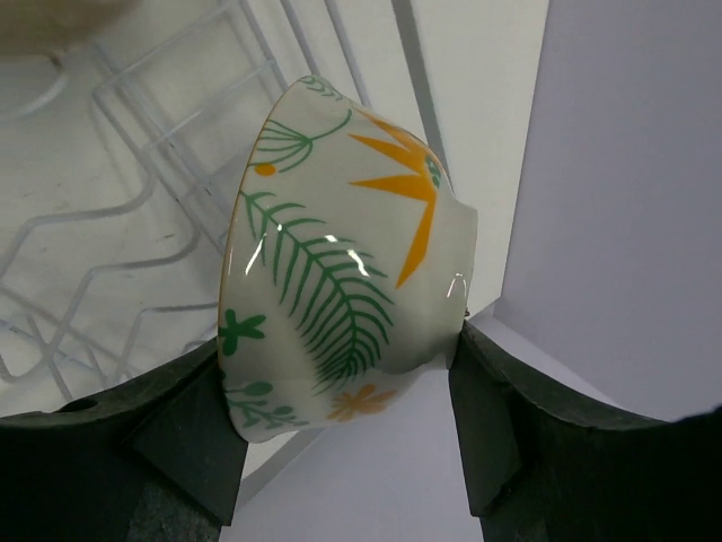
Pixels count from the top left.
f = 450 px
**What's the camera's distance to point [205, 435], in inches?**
3.8 in

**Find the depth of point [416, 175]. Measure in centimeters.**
11.4 cm

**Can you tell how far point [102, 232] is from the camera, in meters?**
0.223 m

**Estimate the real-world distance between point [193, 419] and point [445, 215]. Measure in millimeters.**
76 mm

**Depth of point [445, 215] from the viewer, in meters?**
0.117 m

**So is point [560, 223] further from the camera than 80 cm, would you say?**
no

